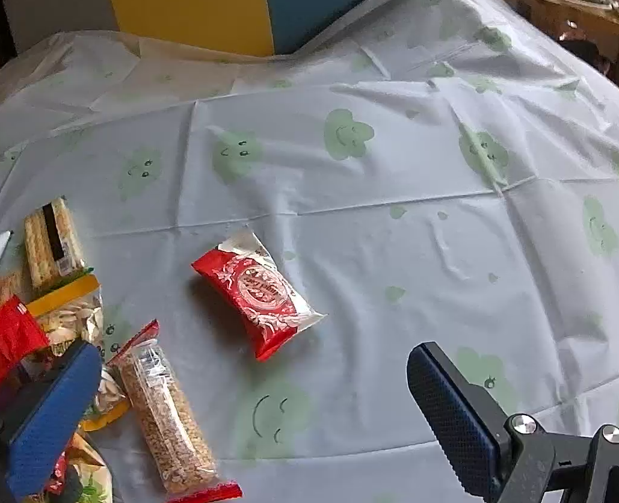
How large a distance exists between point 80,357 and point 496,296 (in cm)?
23.3

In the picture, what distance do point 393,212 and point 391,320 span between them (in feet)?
0.277

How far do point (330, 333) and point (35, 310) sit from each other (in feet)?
0.648

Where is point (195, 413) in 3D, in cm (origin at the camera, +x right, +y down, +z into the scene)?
(-6.4, 9.6, 19.4)

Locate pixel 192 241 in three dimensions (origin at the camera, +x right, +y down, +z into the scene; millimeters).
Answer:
(-86, -7, 264)

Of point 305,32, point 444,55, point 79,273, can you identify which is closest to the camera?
point 79,273

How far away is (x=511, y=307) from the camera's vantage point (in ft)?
0.714

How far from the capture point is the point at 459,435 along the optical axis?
0.077 m

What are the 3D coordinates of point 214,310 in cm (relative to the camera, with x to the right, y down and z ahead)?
(-6.1, 3.9, 23.3)

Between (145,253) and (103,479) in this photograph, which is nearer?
(103,479)

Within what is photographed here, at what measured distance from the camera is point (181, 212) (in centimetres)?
28.0

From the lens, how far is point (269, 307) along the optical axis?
0.214 meters

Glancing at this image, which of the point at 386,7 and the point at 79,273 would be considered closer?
the point at 79,273

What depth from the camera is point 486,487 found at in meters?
0.063

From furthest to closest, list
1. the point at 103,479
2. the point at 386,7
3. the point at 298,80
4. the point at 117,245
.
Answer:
the point at 386,7
the point at 298,80
the point at 117,245
the point at 103,479

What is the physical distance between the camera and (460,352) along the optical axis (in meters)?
0.206

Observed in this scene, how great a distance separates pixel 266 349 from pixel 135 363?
0.076 m

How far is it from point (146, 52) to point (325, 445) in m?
0.866

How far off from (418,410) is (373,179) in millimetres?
174

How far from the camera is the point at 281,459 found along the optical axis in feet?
0.584

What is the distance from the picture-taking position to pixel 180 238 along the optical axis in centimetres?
26.6

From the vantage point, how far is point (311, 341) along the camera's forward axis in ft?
0.715

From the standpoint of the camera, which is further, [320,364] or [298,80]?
[298,80]
